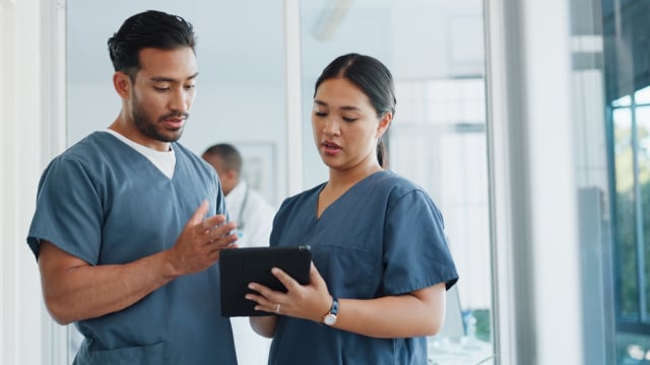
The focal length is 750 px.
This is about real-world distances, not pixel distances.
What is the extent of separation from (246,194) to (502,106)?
166 cm

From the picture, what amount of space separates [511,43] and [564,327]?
108cm

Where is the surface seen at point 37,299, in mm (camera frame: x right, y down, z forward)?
(-957, 390, 2502)

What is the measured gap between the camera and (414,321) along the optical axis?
1.37m

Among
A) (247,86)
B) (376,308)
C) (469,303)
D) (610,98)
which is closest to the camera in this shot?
(376,308)

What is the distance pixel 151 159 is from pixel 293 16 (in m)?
1.34

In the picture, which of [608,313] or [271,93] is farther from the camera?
[271,93]

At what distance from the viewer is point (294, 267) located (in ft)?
4.27

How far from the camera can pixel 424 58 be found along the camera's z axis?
9.59ft

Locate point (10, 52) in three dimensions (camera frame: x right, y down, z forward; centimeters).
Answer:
(-100, -42, 239)

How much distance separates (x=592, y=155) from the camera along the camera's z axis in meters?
2.46

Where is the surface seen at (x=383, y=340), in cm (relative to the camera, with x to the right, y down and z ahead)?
(11, 30, 143)

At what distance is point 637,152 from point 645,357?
23.4 inches

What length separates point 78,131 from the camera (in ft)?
8.96

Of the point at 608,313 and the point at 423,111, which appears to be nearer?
the point at 608,313

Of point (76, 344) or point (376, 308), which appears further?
point (76, 344)

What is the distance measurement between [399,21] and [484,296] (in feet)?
3.66

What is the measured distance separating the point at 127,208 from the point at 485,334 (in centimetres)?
183

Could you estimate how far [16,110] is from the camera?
7.90 feet

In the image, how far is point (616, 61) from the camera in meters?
2.29

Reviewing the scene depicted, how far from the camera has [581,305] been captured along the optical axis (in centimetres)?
258

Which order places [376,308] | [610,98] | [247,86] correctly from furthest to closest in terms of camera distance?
1. [247,86]
2. [610,98]
3. [376,308]

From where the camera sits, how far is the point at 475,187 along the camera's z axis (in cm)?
294
